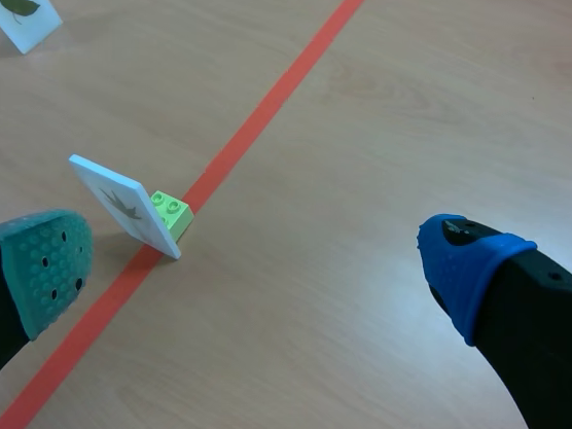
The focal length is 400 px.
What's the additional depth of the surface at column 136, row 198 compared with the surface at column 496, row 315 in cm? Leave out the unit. 17.2
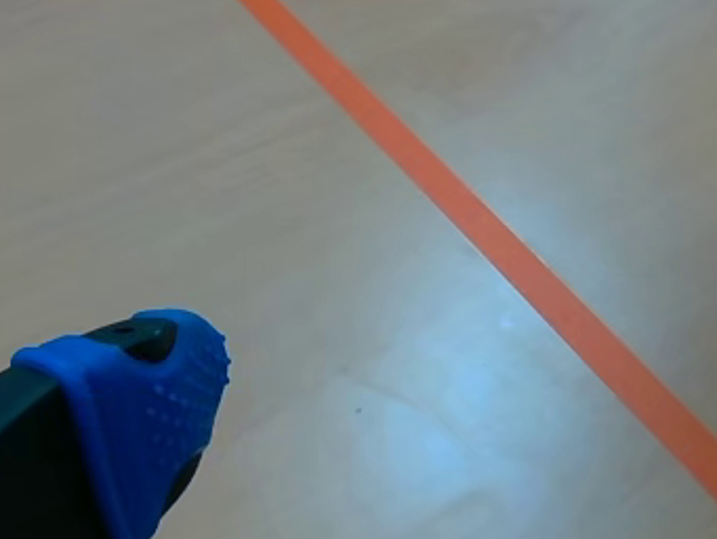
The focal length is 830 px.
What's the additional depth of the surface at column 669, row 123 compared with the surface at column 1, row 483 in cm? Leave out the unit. 33.2
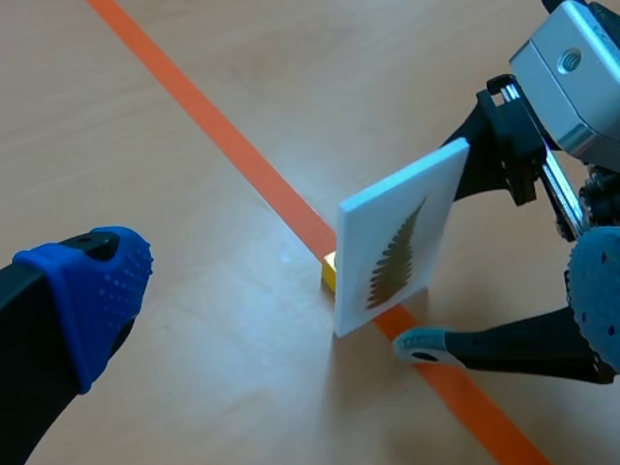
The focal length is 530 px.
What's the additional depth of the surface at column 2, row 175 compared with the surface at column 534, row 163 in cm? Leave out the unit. 11.7
